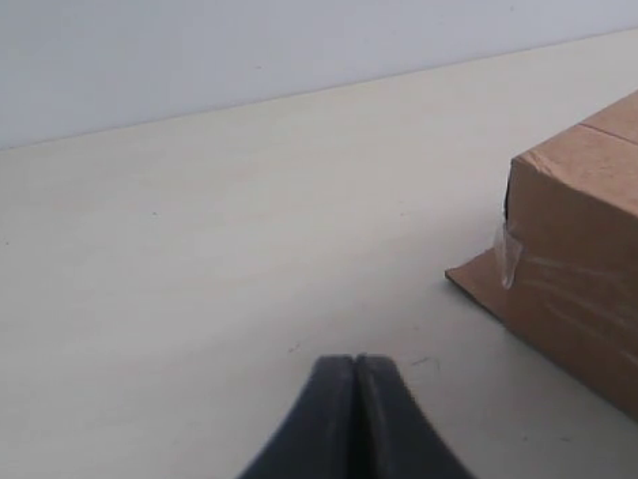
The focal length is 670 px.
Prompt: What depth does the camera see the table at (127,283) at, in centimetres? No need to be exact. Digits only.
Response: 46

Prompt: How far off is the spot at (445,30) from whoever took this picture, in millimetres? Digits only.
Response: 640

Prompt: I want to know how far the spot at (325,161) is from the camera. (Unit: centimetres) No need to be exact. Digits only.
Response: 54

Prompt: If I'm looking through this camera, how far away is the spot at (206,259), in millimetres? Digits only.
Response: 463

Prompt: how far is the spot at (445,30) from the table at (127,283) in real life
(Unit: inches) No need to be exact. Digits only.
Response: 15

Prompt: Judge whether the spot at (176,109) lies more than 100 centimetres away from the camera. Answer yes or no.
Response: no

